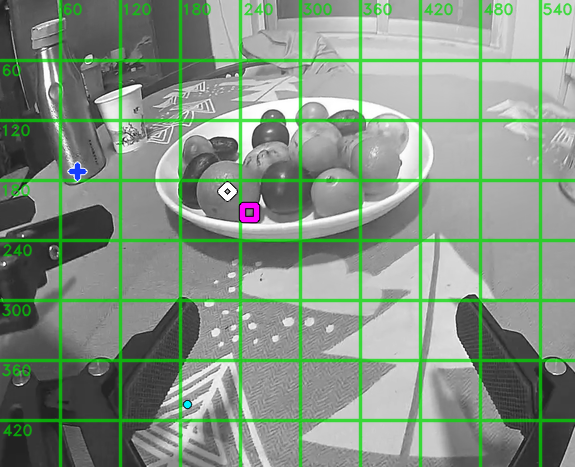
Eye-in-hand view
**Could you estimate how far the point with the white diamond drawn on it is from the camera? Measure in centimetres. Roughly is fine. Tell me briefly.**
22cm, roughly.

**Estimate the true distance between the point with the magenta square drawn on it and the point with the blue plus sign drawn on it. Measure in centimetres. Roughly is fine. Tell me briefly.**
About 29cm apart.

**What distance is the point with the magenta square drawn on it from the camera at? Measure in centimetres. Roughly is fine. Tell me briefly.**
Approximately 23cm.

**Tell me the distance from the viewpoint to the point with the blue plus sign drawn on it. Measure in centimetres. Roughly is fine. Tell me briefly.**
36cm or so.

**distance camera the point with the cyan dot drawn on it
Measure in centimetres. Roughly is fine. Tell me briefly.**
Somewhere near 15cm.

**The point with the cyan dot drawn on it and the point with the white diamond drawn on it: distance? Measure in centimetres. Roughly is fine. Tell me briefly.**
Just about 14cm.

